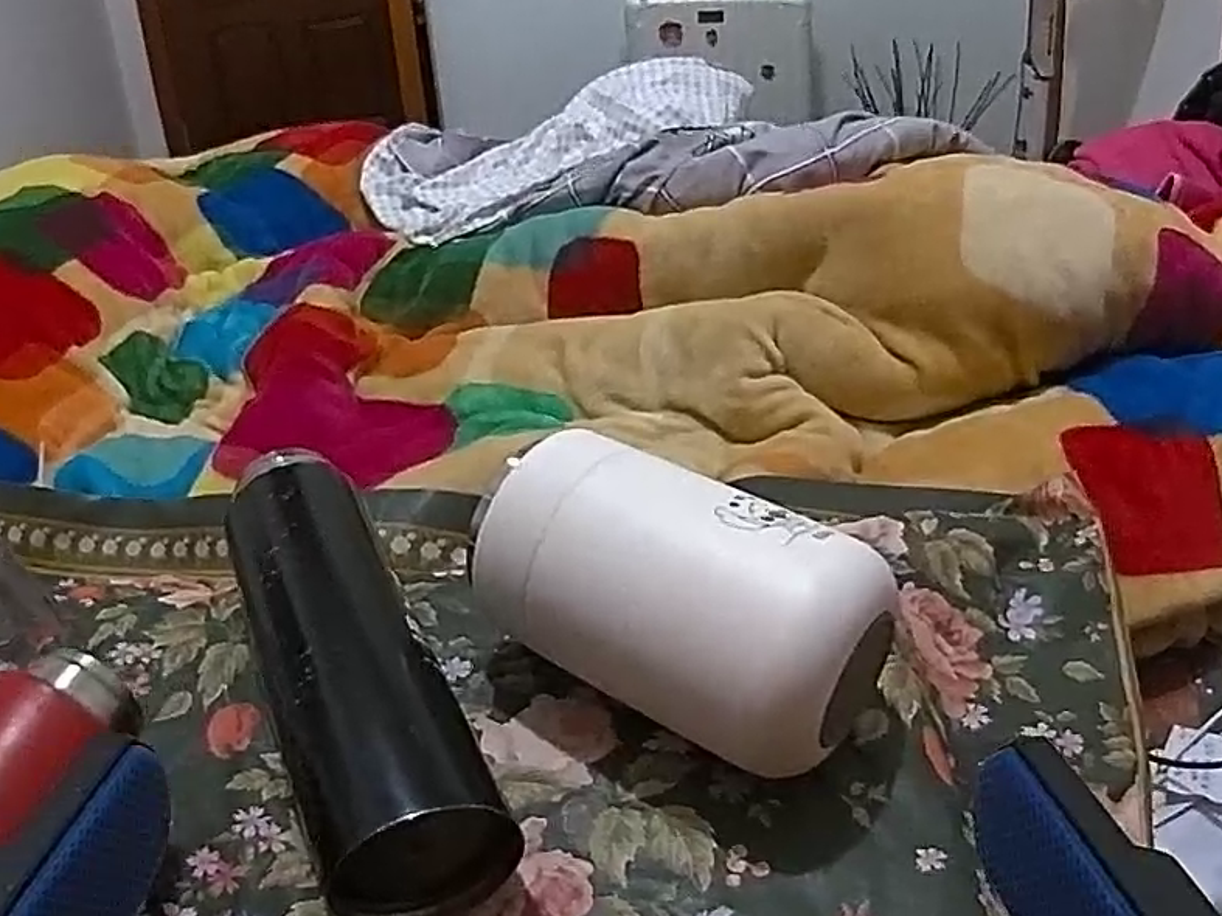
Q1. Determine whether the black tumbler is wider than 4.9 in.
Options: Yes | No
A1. No

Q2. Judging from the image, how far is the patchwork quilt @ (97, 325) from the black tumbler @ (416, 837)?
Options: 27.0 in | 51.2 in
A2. 27.0 in

